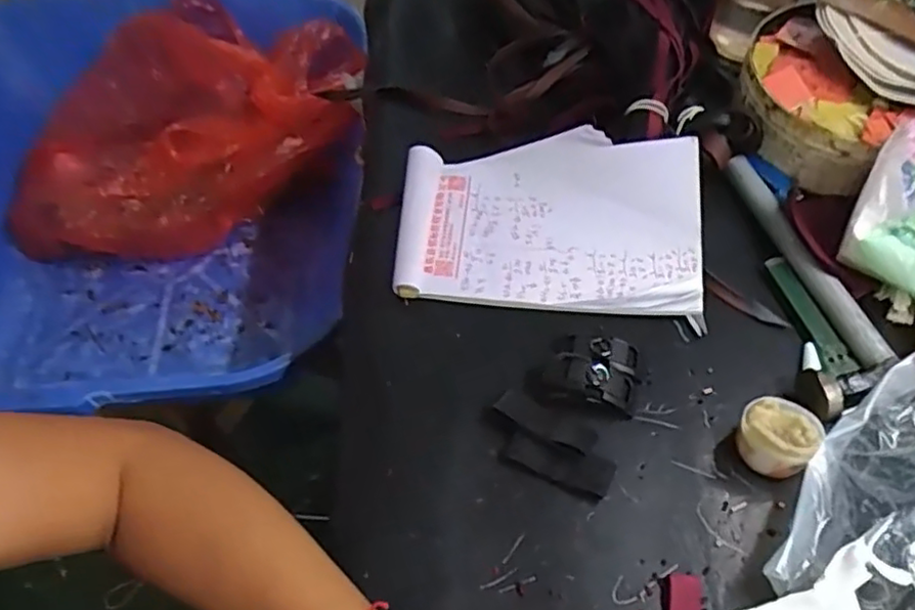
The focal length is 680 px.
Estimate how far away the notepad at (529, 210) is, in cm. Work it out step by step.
Opposite edges: (401, 207), (701, 227)
Real size ≈ 22.1 cm
Size in the image = sqrt((701 - 401)^2 + (227 - 207)^2) = 301 px
Distance from the camera = focal length * real size / size in the image = 680 * 22.1 / 301 = 49.9 cm
